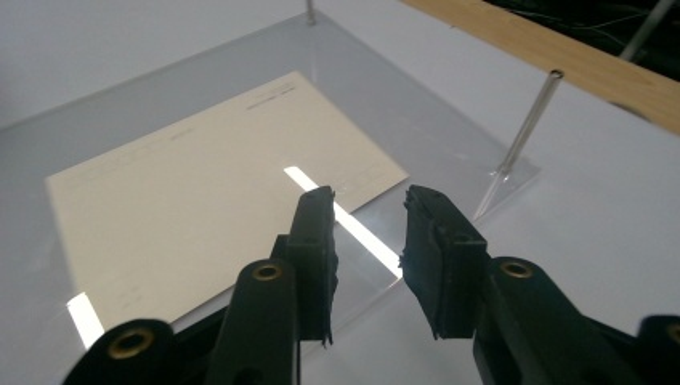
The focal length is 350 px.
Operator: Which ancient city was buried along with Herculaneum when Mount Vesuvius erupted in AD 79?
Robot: Pompeii was buried along with Herculaneum in that eruption.
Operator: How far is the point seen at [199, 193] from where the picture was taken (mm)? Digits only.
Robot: 209
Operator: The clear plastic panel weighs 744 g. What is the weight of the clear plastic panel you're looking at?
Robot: 744 g
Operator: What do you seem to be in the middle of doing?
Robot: Possibly reaching for the clear panel or the sheet
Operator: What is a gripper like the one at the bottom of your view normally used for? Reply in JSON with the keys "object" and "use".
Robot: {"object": "gripper", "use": "grasping and holding objects"}
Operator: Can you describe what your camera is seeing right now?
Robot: My black gripper is open above a clear plastic panel with thin clear posts, with a cream-coloured sheet lying flat and a pale surface around it.
